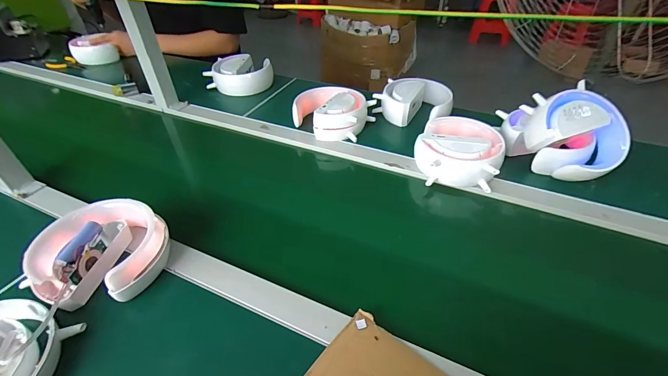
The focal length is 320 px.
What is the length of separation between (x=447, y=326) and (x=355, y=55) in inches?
83.74

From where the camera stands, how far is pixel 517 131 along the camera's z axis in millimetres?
593

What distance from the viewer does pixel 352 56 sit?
2238 millimetres

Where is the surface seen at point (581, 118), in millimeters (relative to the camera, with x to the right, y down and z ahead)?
(413, -116, 539)

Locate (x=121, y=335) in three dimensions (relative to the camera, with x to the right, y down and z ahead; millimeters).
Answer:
(-248, 172, 377)

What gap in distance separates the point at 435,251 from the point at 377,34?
1898 mm

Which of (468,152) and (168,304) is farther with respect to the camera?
(468,152)

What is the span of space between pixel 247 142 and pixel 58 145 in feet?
1.41

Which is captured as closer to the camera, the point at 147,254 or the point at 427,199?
the point at 147,254

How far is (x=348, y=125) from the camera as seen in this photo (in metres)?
0.65

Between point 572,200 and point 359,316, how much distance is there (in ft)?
1.32

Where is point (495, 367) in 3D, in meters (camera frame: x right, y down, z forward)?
(0.181, 0.201, 0.362)

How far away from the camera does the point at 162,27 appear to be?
0.94 meters

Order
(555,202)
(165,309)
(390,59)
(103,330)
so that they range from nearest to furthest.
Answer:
(103,330) < (165,309) < (555,202) < (390,59)

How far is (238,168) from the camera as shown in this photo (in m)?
0.99

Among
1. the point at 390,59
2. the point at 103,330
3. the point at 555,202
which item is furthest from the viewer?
the point at 390,59

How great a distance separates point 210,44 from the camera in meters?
1.10

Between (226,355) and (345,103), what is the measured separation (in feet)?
1.62

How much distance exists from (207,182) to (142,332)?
608mm

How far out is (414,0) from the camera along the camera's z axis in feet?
7.07

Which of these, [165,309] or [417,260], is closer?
[165,309]

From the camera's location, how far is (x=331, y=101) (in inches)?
26.71

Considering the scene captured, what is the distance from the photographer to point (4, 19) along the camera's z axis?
1.08 metres
